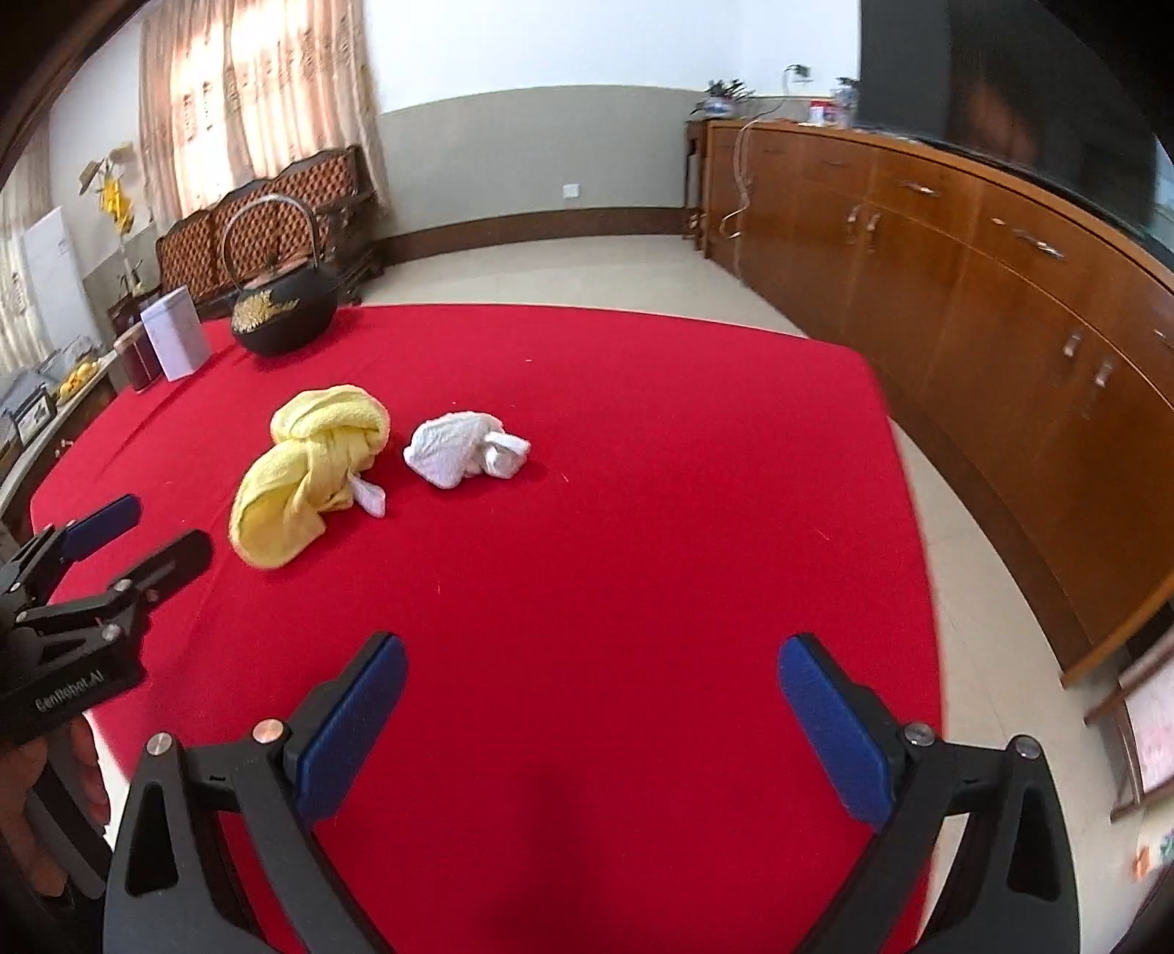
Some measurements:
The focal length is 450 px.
To keep a tool well away from the black iron kettle, on which side of the white crumpled wad should it wait, left or right in the image? Return JSON. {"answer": "right"}
Packing a shelf left to right in the order shown in the photo, does the white crumpled wad go in after or before the black iron kettle? Return JSON. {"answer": "after"}
If the crumpled yellow cloth at (312, 470) were slid straight up to the top edge of the photo, would it still be in the left half? Return JSON. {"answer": "yes"}
